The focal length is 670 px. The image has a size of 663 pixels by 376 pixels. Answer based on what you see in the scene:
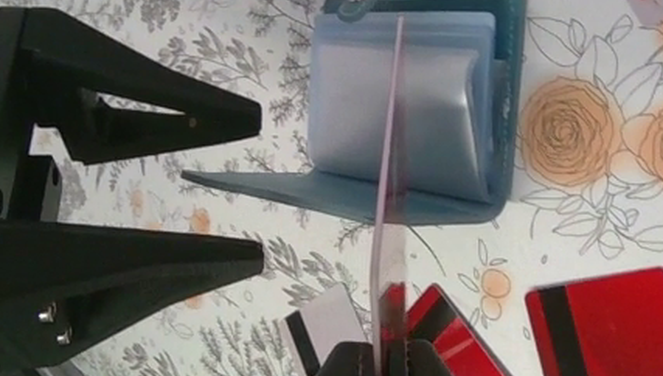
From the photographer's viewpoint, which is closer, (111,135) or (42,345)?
(42,345)

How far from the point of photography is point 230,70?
0.37 m

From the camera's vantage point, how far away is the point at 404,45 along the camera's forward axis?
0.25 m

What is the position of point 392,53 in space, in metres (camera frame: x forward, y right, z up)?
(0.263, 0.024, 0.054)

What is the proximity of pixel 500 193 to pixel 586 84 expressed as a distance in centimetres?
5.1

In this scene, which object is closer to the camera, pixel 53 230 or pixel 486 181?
pixel 53 230

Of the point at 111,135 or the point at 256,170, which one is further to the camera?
the point at 256,170

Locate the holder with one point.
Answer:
(416, 101)

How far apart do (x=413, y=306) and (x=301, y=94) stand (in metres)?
0.12

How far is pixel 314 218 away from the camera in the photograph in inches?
13.00

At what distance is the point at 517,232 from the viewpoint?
0.822 ft

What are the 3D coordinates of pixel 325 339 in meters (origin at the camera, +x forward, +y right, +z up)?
(0.329, -0.002, -0.072)

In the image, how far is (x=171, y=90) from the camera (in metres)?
0.22

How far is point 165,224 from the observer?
1.405 ft

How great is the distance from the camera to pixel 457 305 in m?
0.27

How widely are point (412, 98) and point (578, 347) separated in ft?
0.35

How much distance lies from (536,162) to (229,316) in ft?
0.69

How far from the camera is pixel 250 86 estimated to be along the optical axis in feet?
1.18
